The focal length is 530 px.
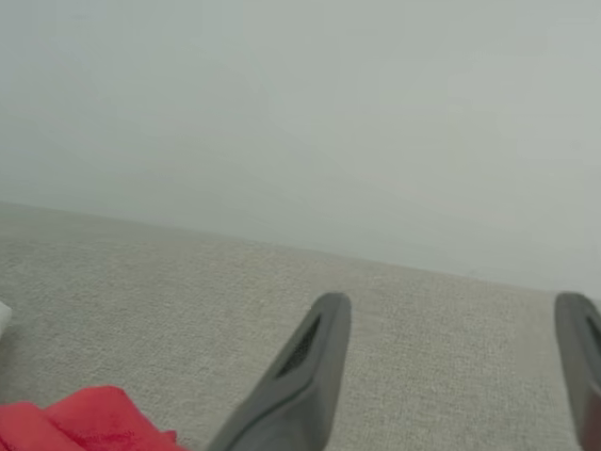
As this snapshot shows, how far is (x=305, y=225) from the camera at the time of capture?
71.0 centimetres

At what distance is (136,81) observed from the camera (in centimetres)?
72.6

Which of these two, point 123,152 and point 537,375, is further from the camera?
point 123,152

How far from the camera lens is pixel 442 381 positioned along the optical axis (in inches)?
12.06

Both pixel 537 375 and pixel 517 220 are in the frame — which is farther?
pixel 517 220

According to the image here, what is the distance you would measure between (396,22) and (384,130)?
11.7cm

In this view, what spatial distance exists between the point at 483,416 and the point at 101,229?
1.295 ft

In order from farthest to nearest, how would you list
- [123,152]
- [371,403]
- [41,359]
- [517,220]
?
[123,152], [517,220], [41,359], [371,403]

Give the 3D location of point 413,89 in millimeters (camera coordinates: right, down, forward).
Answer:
(127, -156, 592)

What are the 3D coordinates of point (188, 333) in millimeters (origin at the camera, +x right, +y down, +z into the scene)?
(-71, 71, 361)

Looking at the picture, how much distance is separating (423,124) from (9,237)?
1.351 feet

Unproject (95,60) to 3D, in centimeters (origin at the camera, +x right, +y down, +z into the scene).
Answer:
(-24.0, -19.8, 73.6)

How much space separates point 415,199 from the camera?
25.13 inches

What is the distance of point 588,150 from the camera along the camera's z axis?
53.7 centimetres

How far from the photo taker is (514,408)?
282 millimetres

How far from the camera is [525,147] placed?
0.564 m

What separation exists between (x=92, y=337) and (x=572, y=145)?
1.623 feet

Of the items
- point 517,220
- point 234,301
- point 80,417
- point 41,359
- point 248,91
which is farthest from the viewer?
point 248,91

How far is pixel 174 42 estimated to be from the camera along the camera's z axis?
68.6 cm

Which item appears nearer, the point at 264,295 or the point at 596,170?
the point at 264,295

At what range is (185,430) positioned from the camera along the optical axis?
0.282 m

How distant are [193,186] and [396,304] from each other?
1.398ft

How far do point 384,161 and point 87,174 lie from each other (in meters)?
0.416
